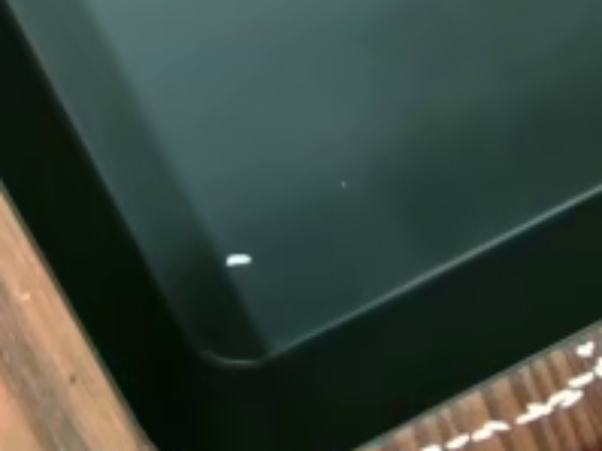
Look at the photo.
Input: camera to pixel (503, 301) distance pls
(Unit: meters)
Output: Approximately 0.224 m.
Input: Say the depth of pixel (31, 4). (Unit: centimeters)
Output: About 21.4 cm from the camera.
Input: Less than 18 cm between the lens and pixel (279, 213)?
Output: No
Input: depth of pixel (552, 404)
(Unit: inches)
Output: It's 10.1 in away.
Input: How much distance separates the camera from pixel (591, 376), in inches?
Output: 10.1 in from the camera.
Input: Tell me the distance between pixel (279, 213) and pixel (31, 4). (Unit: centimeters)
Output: ~7.3 cm
